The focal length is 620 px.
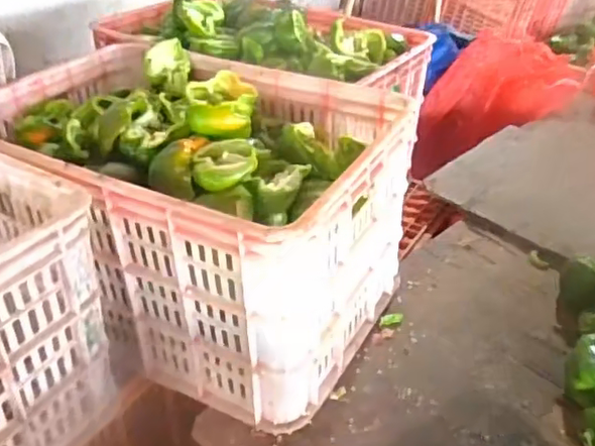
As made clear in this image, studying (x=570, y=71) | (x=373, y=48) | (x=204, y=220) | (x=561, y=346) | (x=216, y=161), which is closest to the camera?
(x=204, y=220)

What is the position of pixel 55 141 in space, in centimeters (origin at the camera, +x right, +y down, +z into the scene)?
(-31.5, -10.6, 81.5)

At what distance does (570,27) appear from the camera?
2130 millimetres

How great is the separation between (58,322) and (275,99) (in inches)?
16.97

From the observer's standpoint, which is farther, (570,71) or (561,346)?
(570,71)

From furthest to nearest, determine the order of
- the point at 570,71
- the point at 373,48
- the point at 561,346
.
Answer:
the point at 570,71, the point at 373,48, the point at 561,346

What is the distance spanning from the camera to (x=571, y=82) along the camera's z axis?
4.567 feet

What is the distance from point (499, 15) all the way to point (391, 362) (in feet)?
4.277

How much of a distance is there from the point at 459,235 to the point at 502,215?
0.325ft

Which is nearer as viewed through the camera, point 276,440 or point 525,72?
point 276,440

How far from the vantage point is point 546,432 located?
704 millimetres

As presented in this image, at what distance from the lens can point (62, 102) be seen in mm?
871

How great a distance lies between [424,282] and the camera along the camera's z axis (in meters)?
0.915

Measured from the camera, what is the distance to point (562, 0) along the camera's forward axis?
187.2cm

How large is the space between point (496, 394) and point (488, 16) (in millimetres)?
1321

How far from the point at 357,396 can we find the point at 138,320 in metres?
0.278

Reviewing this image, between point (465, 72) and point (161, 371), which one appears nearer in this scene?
point (161, 371)

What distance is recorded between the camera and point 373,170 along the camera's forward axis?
673mm

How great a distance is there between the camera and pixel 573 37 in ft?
6.096

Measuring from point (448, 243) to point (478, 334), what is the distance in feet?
0.645

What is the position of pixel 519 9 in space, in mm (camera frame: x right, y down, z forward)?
(634, -608, 1759)

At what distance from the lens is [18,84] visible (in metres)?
0.830

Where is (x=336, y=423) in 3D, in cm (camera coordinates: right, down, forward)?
(4.5, 23.5, 71.5)
